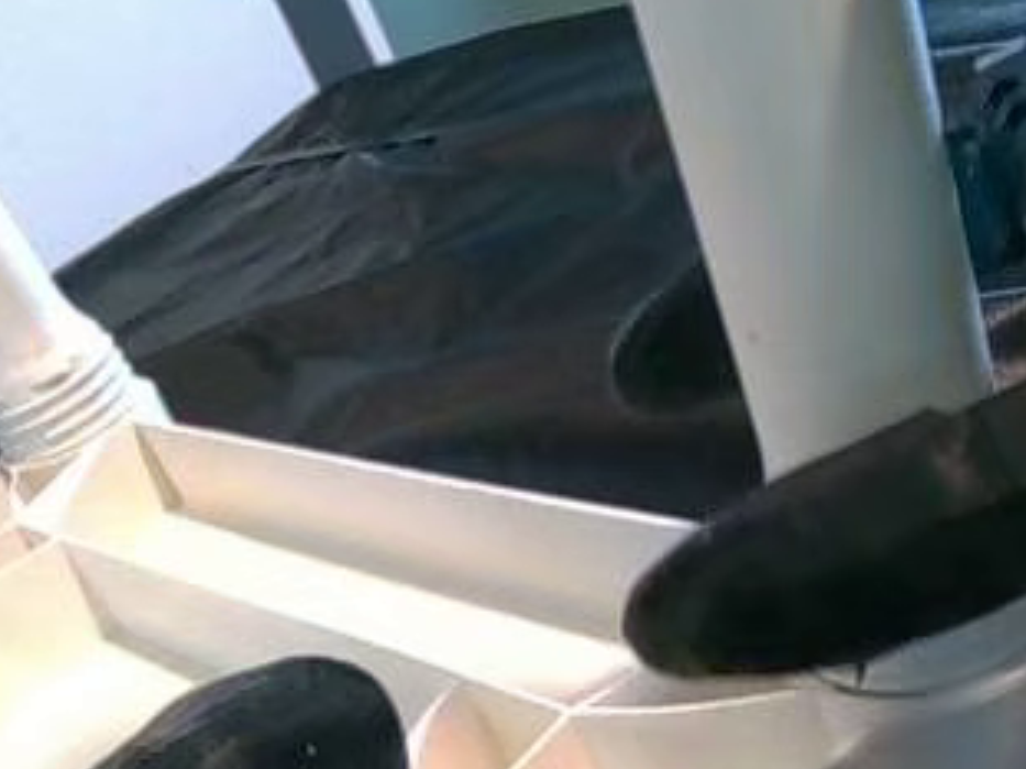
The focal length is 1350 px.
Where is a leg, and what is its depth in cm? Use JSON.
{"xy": [776, 120], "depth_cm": 16.2}
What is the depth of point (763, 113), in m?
0.16
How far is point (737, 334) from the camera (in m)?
0.19
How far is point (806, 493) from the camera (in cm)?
16.4
